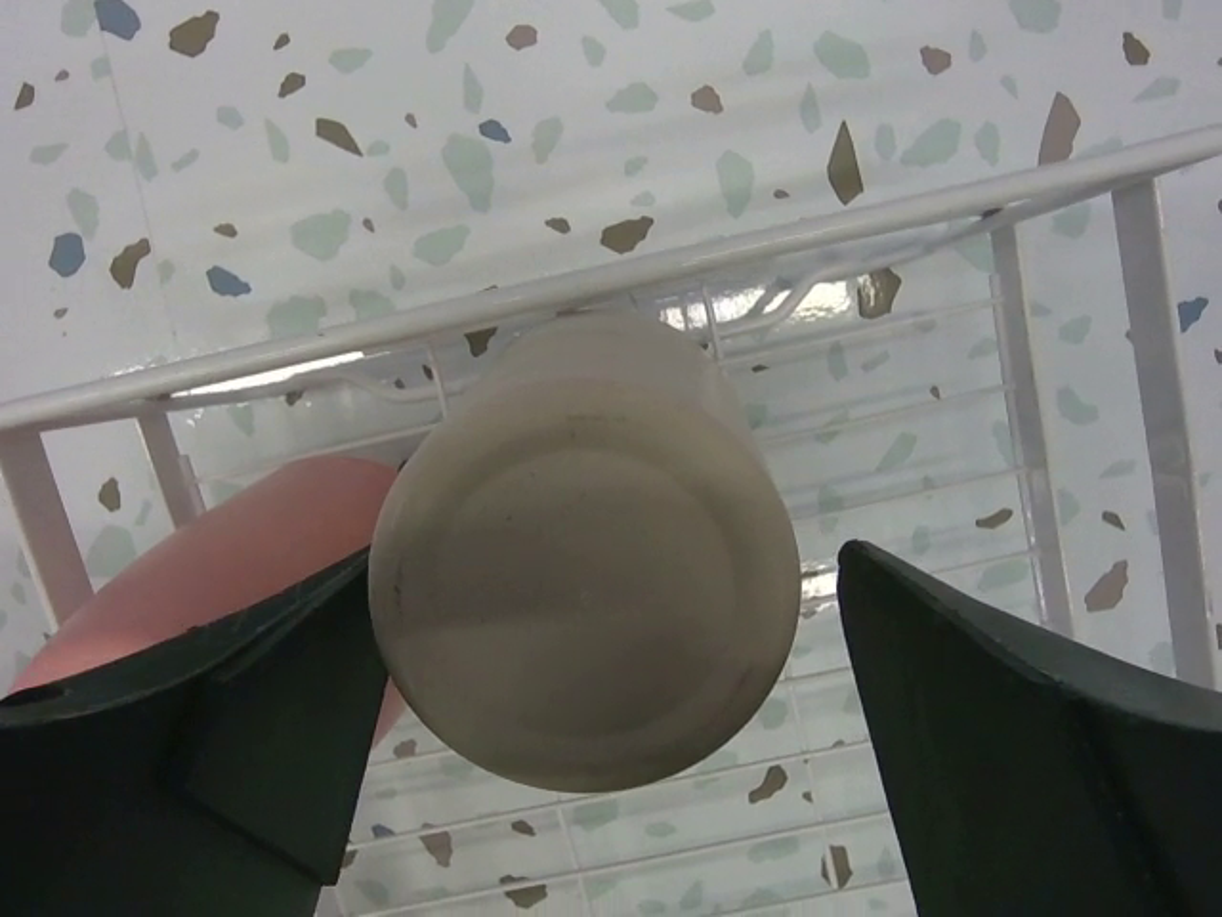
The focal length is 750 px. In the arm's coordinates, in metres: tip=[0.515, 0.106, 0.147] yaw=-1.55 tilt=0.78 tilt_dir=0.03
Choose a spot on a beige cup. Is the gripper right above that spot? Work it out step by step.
Beige cup: pixel (583, 564)
Where the gripper would land: (619, 560)
Offset right in the image ≈ -0.005 m
Offset up in the image ≈ 0.010 m
Image right, in the arm's axes = (cos(yaw), sin(yaw)) = (cos(-1.55), sin(-1.55)) = (0.021, -1.000)
Image up, in the arm's axes = (-sin(yaw), cos(yaw)) = (1.000, 0.021)
Move = offset right × image right + offset up × image up = -0.005 × (0.021, -1.000) + 0.010 × (1.000, 0.021) = (0.010, 0.005) m
Target = tip + move = (0.515, 0.106) + (0.010, 0.005) = (0.525, 0.111) m
Distance to move = √(0.010² + 0.005²) = 0.011 m
Lined up (within 0.02 m)? 0.011 < 0.02, so yes
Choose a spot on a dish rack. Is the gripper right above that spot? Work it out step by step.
Dish rack: pixel (902, 447)
Where the gripper would land: (619, 560)
Offset right in the image ≈ 0.101 m
Offset up in the image ≈ 0.014 m
Image right, in the arm's axes = (cos(yaw), sin(yaw)) = (cos(-1.55), sin(-1.55)) = (0.021, -1.000)
Image up, in the arm's axes = (-sin(yaw), cos(yaw)) = (1.000, 0.021)
Move = offset right × image right + offset up × image up = 0.101 × (0.021, -1.000) + 0.014 × (1.000, 0.021) = (0.016, -0.101) m
Target = tip + move = (0.515, 0.106) + (0.016, -0.101) = (0.531, 0.005) m
Distance to move = √(0.016² + (-0.101)²) = 0.102 m
Lined up (within 0.02 m)? 0.102 ≥ 0.02, so no
